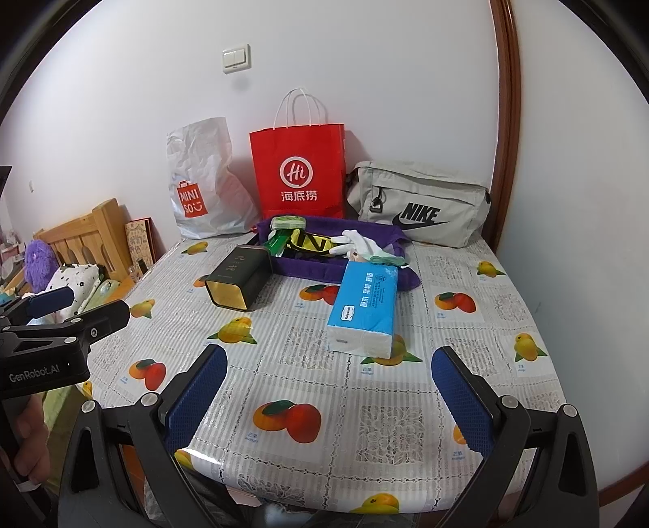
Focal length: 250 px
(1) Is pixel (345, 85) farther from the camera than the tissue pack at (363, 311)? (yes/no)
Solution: yes
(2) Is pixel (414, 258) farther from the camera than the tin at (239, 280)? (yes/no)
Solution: yes
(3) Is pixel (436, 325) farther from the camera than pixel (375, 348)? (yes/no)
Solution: yes
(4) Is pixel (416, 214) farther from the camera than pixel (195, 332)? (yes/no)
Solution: yes
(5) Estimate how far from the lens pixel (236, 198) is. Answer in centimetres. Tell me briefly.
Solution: Around 60.5 centimetres.
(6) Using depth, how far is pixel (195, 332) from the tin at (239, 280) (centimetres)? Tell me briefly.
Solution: 12.2 centimetres
